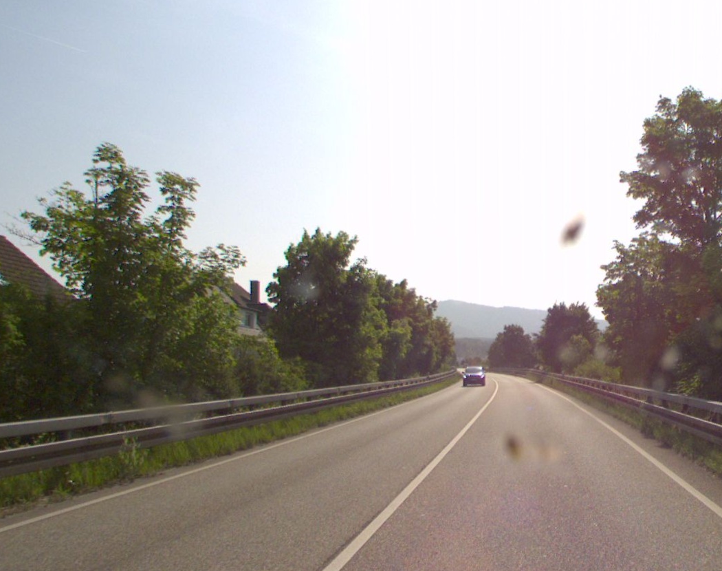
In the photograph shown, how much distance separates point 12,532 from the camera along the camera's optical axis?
7935mm

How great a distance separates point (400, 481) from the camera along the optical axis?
9643 millimetres

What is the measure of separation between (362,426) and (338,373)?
35.5ft

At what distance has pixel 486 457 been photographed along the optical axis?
1151 cm

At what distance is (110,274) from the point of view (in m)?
13.6

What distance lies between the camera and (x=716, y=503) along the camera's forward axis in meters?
6.65

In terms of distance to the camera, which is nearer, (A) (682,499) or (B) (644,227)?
(A) (682,499)

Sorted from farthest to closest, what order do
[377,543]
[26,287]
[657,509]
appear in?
1. [26,287]
2. [657,509]
3. [377,543]

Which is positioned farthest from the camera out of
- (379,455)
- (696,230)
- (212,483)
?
(696,230)

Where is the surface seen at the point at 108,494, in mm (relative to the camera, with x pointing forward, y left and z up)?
(9859, 3239, -2822)

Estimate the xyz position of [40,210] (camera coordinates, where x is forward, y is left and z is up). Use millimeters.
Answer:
(16621, 6437, 1446)

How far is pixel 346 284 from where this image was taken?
98.9 ft

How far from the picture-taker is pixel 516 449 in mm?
12615

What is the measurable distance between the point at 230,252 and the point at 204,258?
0.83 meters

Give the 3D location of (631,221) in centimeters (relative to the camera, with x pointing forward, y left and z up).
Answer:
(2187, -931, 226)

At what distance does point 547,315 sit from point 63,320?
5876cm

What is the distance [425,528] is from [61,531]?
3.87 m

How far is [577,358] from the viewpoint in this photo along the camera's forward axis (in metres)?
54.5

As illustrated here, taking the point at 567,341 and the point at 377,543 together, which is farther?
the point at 567,341

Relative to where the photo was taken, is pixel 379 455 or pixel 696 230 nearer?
pixel 379 455

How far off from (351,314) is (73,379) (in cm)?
1715

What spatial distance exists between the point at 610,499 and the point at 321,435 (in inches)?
423

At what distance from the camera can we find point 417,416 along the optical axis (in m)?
22.9
